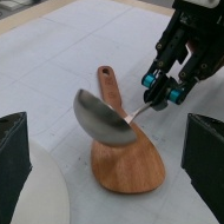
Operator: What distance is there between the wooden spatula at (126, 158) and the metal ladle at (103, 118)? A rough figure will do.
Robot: approx. 3 inches
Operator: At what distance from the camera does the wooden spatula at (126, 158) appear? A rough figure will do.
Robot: approx. 11 inches
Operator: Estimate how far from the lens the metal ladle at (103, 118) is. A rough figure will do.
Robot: approx. 9 inches
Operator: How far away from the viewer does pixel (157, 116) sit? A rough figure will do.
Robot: approx. 13 inches
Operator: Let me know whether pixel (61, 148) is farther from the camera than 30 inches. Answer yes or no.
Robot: no
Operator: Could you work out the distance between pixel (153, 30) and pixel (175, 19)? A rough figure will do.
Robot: approx. 10 inches
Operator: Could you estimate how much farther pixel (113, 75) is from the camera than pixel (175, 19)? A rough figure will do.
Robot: approx. 3 inches
